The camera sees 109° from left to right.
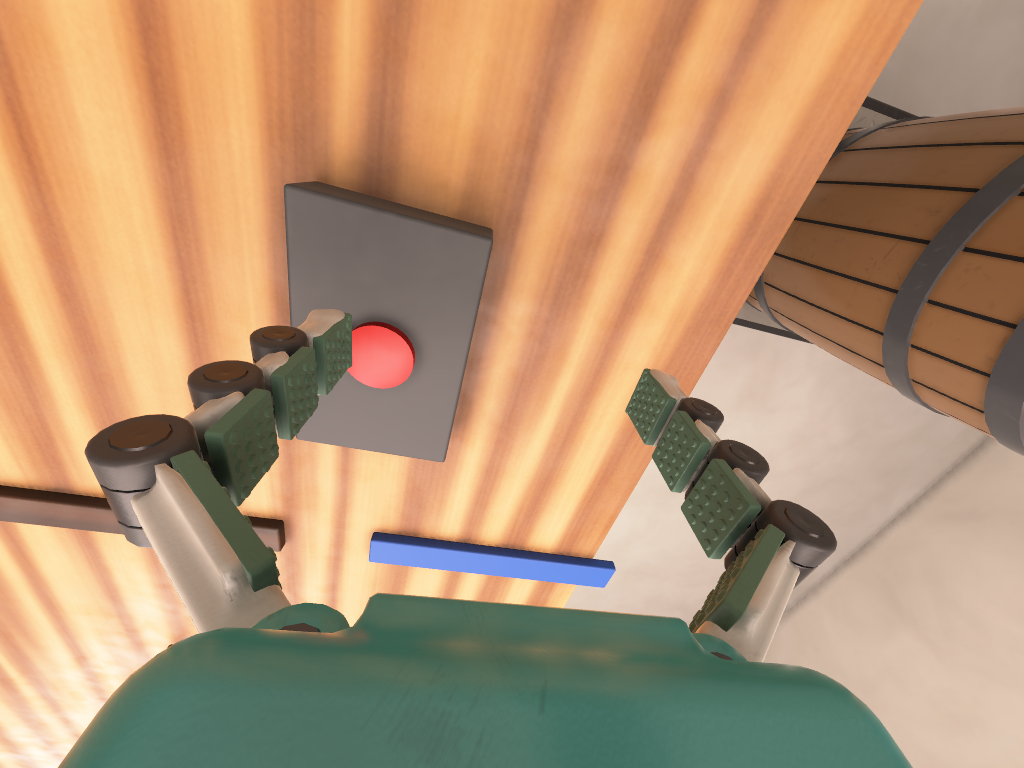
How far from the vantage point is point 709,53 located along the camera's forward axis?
159 mm

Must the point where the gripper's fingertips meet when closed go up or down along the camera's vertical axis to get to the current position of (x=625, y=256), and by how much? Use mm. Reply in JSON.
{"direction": "up", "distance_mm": 63}

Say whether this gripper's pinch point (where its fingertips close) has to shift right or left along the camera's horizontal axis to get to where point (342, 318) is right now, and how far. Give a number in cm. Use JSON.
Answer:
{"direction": "left", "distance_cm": 5.6}

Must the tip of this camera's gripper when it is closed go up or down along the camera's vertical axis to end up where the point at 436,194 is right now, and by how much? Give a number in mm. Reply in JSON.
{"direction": "up", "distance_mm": 87}

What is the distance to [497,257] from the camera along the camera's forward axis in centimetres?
19.9

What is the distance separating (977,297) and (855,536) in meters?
1.85

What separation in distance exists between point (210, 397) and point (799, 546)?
0.458 ft

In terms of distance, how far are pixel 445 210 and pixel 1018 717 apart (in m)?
2.30

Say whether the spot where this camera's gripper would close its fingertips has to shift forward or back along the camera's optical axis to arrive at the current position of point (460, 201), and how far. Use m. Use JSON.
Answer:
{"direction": "forward", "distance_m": 0.035}

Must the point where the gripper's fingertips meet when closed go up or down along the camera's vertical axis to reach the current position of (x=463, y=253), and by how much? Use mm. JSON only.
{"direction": "up", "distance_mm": 53}

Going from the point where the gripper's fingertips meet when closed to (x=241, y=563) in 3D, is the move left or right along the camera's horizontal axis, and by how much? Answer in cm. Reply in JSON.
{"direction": "left", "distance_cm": 3.6}

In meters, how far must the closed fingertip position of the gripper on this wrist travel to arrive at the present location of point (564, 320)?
0.08

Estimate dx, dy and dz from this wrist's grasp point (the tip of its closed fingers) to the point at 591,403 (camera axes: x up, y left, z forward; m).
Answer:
(-0.021, -0.059, 0.102)

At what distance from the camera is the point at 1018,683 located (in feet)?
3.97

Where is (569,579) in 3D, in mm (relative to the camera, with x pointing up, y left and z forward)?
(-182, -53, 340)

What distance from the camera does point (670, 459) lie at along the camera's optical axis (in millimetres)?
124

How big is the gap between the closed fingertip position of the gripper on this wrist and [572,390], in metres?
0.11

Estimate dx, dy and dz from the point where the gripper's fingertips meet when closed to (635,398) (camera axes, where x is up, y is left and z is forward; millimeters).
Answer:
(-14, -57, 6)

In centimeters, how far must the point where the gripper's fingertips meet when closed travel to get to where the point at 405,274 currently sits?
6.7

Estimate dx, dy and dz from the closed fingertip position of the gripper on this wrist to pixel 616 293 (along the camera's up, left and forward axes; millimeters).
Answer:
(45, -65, 63)
